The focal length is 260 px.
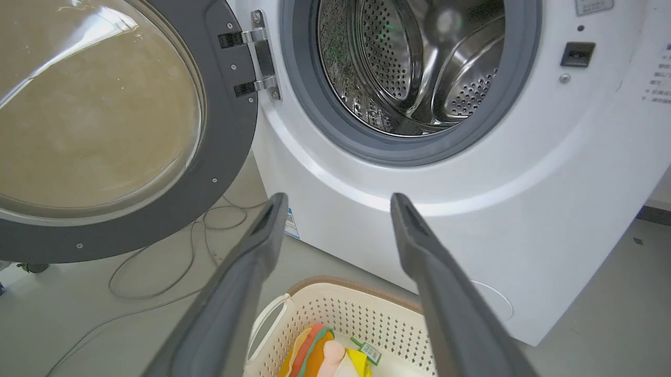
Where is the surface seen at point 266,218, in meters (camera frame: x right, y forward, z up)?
(-0.026, 0.097, -0.012)

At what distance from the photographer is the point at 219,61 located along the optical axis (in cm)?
39.2

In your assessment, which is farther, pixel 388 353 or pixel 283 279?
pixel 283 279

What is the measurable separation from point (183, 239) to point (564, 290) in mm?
917

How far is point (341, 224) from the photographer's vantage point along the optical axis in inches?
21.38

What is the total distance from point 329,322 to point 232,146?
36.8cm

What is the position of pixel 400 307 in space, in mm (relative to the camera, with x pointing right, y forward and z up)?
(103, 398, -191)

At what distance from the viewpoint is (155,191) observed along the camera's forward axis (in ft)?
1.348

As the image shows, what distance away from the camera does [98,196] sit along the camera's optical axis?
366 millimetres

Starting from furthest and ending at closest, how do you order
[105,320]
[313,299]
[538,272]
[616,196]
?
[105,320], [313,299], [538,272], [616,196]

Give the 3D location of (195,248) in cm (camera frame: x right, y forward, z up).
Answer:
(-41.5, 76.3, -19.1)

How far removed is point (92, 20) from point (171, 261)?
0.626 metres

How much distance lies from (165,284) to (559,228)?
826mm

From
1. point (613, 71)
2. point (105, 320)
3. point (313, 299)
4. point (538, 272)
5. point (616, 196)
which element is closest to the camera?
point (613, 71)

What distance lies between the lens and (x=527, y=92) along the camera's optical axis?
26.5 cm

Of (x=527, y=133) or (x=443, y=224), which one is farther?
(x=443, y=224)

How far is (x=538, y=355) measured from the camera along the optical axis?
0.437 m

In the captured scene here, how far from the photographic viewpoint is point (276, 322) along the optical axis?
40.6cm

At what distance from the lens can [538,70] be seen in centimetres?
25.0

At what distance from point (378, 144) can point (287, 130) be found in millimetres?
188

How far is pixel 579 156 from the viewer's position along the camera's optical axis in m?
0.251

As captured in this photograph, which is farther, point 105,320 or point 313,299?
point 105,320

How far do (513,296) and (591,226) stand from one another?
0.169 m
